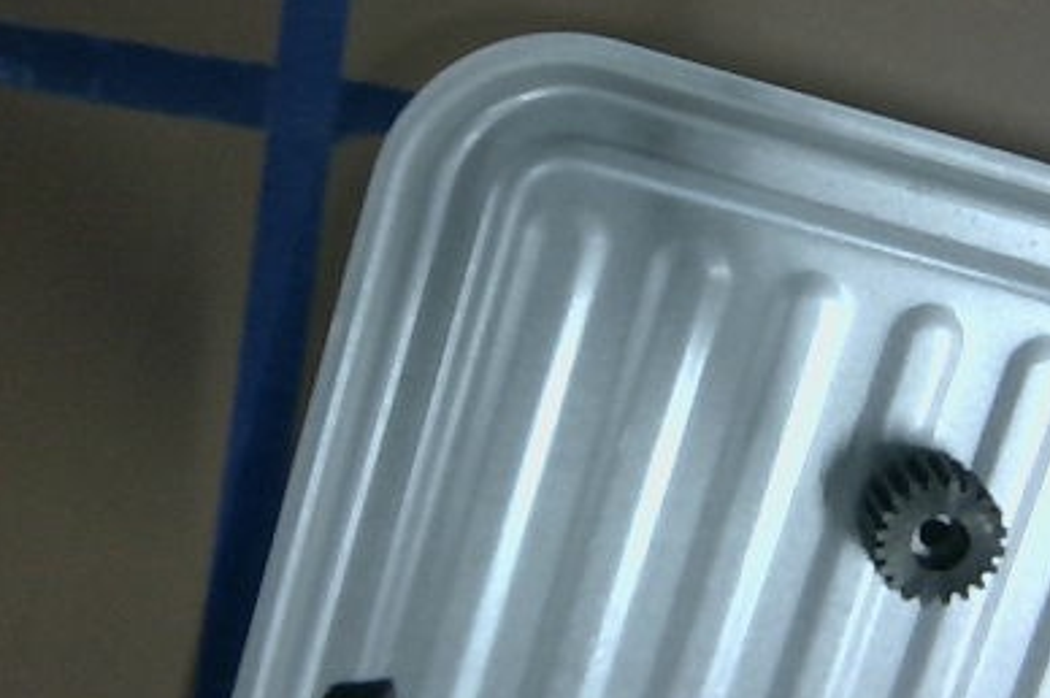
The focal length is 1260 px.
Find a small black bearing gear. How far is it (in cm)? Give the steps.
Location: (932, 528)
Edges: (876, 474), (981, 579)
Size in the image = √((981 − 876)² + (579 − 474)²) = 148 px
Actual size ≈ 2.2 cm
Distance = focal length × actual size / size in the image = 1260 × 2.2 / 148 = 18.7 cm
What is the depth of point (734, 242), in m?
0.197
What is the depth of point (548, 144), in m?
0.192
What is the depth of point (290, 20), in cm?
18.9
